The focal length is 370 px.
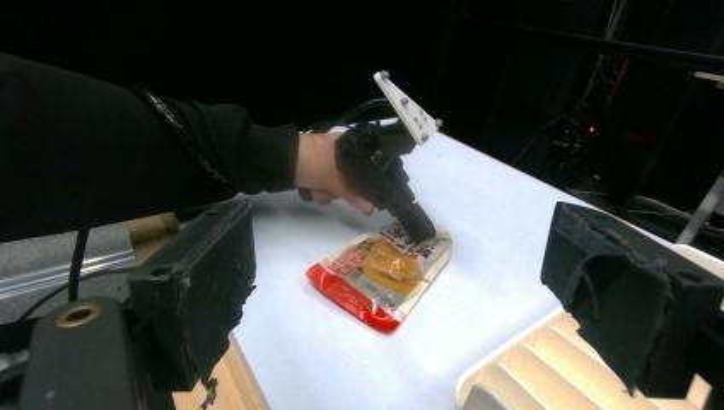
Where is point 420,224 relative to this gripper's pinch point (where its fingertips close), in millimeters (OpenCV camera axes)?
(52, 14, 270)

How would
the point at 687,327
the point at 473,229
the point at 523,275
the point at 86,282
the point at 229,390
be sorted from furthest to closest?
the point at 86,282 → the point at 473,229 → the point at 523,275 → the point at 229,390 → the point at 687,327

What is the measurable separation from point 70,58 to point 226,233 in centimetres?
90.7

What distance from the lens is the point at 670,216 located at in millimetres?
1795

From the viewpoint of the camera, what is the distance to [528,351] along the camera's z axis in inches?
8.75

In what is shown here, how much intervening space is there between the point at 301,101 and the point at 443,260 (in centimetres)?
86.6

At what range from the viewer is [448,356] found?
0.29 m

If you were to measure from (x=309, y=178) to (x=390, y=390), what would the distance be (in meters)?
0.20

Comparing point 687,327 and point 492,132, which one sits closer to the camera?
point 687,327

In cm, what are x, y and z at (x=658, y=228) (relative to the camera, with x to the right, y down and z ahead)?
(135.6, 10.8, 168.2)

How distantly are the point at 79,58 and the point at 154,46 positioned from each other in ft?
0.47

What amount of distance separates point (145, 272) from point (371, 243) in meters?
0.32

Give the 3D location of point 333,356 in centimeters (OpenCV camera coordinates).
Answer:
(-2.1, 11.5, 28.1)

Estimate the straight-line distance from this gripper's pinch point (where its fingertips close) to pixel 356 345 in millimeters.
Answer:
208

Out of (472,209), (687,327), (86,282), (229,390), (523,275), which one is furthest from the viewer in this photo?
(86,282)

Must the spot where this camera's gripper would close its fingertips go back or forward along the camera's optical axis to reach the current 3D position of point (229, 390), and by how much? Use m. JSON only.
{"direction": "forward", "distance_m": 0.137}

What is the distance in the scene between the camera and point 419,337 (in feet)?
0.99

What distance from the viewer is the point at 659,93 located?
1.68 m

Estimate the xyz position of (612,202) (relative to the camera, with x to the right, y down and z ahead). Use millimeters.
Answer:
(1227, -10, 1804)

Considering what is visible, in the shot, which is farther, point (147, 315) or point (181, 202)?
point (181, 202)

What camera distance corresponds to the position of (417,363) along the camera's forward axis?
282 millimetres

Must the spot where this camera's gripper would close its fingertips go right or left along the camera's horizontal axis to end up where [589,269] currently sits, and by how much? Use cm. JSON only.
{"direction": "right", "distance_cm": 3.9}

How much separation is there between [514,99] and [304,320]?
1535mm

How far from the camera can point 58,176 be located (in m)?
0.25

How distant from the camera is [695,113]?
5.596 ft

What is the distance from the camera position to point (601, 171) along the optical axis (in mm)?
1940
